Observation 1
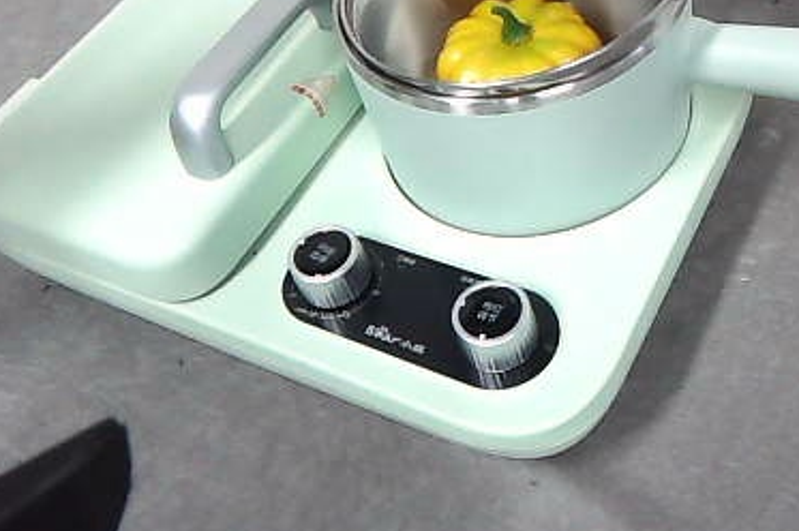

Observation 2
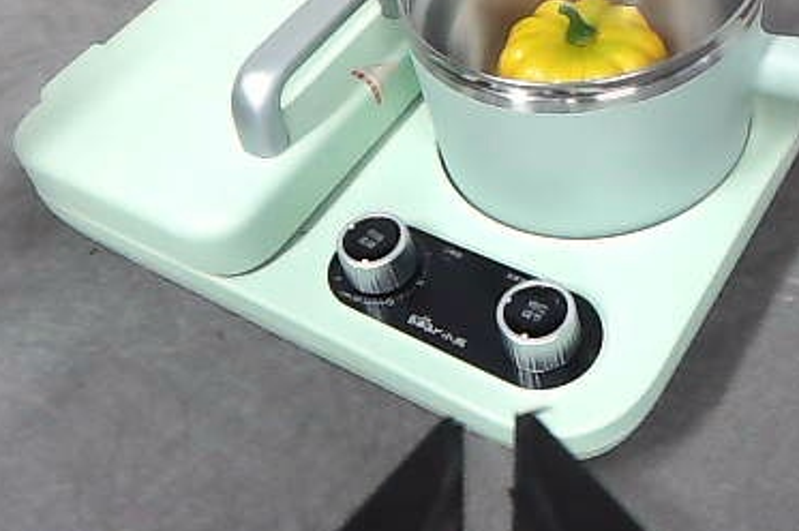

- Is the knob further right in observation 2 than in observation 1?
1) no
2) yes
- 2
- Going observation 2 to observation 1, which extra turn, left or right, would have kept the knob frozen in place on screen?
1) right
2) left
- 2
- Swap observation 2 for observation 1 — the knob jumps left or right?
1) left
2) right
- 1
